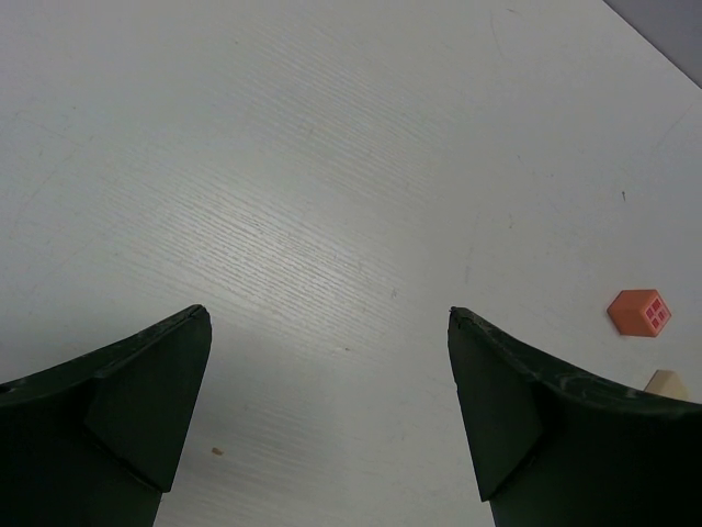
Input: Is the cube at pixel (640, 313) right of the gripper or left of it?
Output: right
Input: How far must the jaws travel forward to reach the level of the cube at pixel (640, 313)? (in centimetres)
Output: 11.6 centimeters
